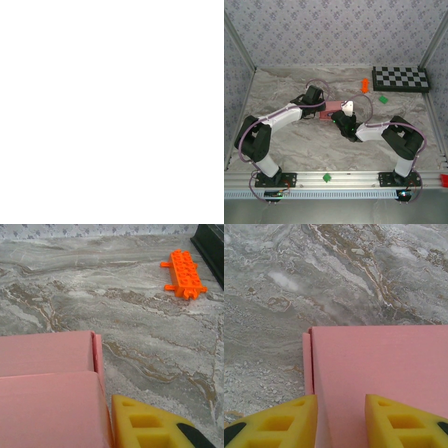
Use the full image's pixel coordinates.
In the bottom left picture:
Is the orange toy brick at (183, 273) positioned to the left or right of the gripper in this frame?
right

